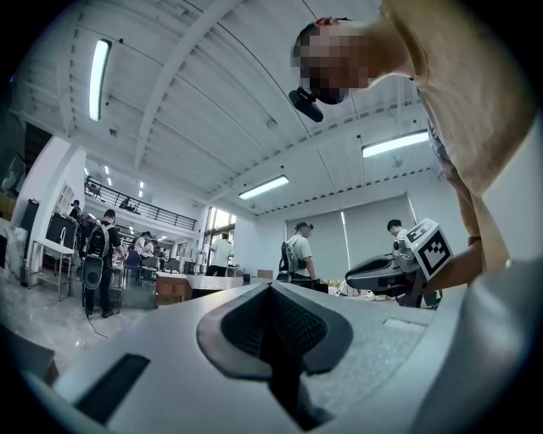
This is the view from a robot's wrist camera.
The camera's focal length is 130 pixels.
(1) In three-dimensional space, how far apart are the spot at pixel (269, 260) and the spot at pixel (243, 266)? Answer in a sentence.
Solution: The segment joining the spot at pixel (269, 260) and the spot at pixel (243, 266) has a length of 1.14 m.
(2) Where along the depth axis is the spot at pixel (269, 260), counting from the camera? Answer in a sentence.
Solution: Relative to the camera, the spot at pixel (269, 260) sits at a depth of 3.96 m.
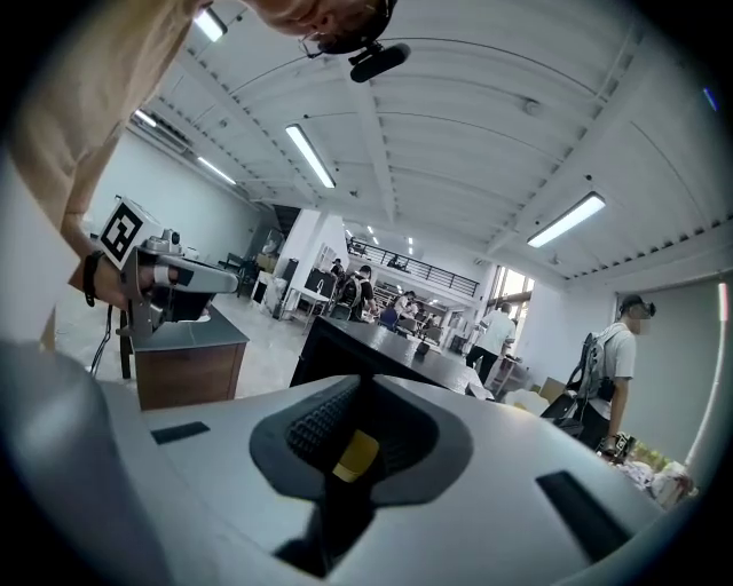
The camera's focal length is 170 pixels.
(3) In three-dimensional space, how far apart are the spot at pixel (281, 218) and the spot at pixel (509, 393)? Answer in a sentence.
Solution: The segment joining the spot at pixel (281, 218) and the spot at pixel (509, 393) has a length of 7.25 m.
(4) Where along the depth axis is the spot at pixel (281, 218), counting from the camera? Answer in a sentence.
Solution: Relative to the camera, the spot at pixel (281, 218) sits at a depth of 4.80 m.
